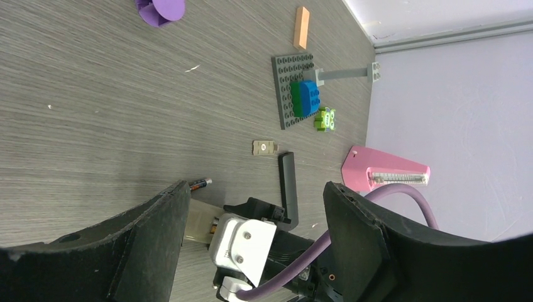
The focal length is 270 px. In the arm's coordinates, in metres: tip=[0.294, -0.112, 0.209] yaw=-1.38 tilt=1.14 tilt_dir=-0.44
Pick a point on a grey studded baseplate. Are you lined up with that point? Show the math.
Grey studded baseplate: at (291, 64)
Going straight down, the gripper lands at: (107, 163)
Offset right in the image ≈ 0.311 m
Offset up in the image ≈ 0.159 m
Image right, in the arm's axes = (cos(yaw), sin(yaw)) = (cos(-1.38), sin(-1.38)) = (0.190, -0.982)
Image up, in the arm's axes = (-sin(yaw), cos(yaw)) = (0.982, 0.190)
Move = offset right × image right + offset up × image up = 0.311 × (0.190, -0.982) + 0.159 × (0.982, 0.190) = (0.215, -0.275) m
Target = tip + move = (0.294, -0.112) + (0.215, -0.275) = (0.509, -0.387) m
Length of the move = √(0.215² + (-0.275)²) = 0.349 m
Lined up (within 0.02 m)? 0.349 ≥ 0.02, so no
